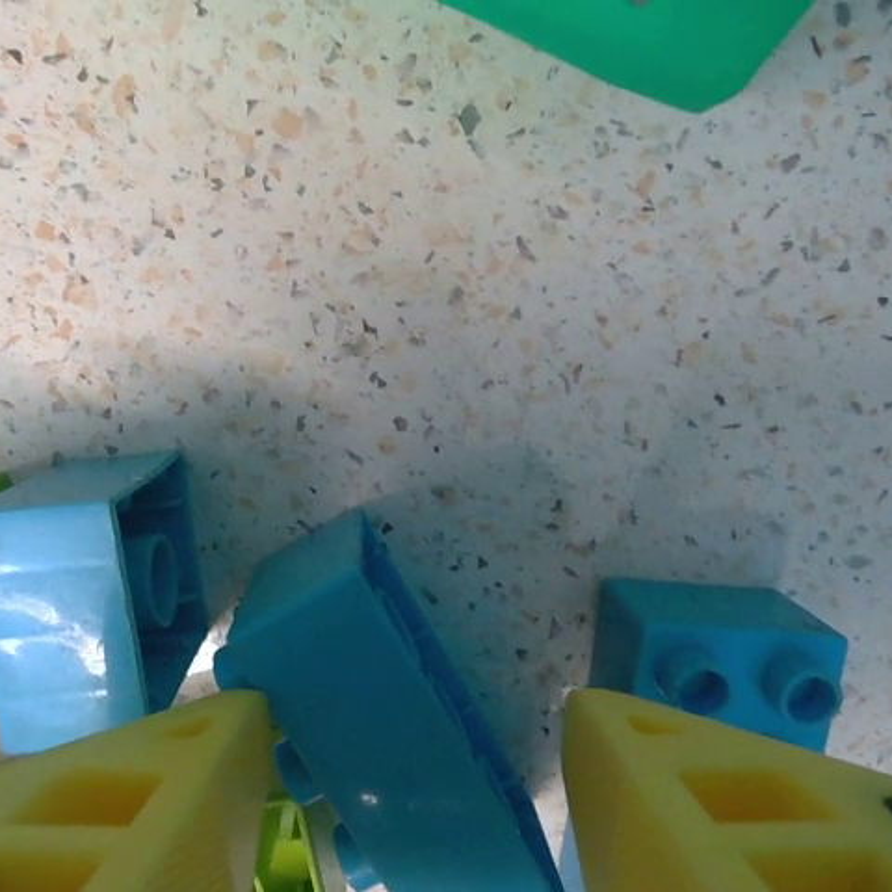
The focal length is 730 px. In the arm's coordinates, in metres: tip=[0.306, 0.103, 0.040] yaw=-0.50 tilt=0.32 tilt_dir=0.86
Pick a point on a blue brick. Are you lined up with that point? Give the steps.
Blue brick: pixel (391, 742)
Going straight down, the gripper lands at: (414, 723)
Error right in the picture ≈ -0.003 m
Error up in the picture ≈ -0.001 m
Picture right, in the arm's axes = (cos(yaw), sin(yaw)) = (cos(-0.50), sin(-0.50)) = (0.878, -0.479)
Picture up, in the arm's axes = (-sin(yaw), cos(yaw)) = (0.479, 0.878)
Move = error right × picture right + error up × picture up = -0.003 × (0.878, -0.479) + (-0.001) × (0.479, 0.878) = (-0.003, 0.001) m
Target = tip + move = (0.306, 0.103) + (-0.003, 0.001) = (0.303, 0.104) m
Length of the move = √((-0.003)² + 0.001²) = 0.003 m
Lined up (within 0.02 m)? 0.003 < 0.02, so yes
